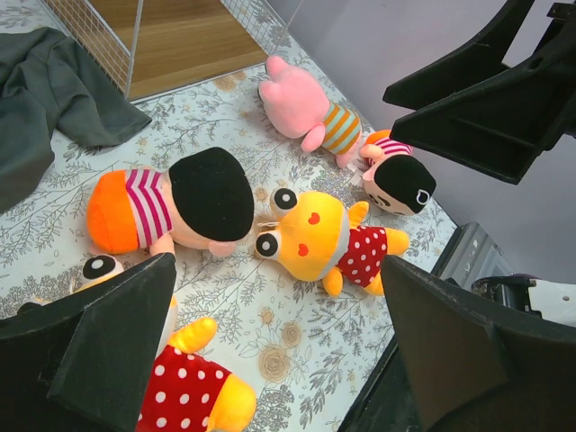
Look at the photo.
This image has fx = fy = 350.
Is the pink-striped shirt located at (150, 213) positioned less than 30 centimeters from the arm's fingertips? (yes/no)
Yes
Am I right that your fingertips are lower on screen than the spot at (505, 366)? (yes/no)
No
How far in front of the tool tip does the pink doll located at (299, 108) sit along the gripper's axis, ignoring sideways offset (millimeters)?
384 millimeters
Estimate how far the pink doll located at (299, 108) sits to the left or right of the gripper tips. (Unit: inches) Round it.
Right 1 inch
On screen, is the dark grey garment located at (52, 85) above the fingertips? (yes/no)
Yes
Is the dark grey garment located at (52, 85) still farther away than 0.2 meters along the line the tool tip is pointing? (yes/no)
Yes
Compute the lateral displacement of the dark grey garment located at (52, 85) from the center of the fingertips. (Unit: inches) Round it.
Left 10 inches
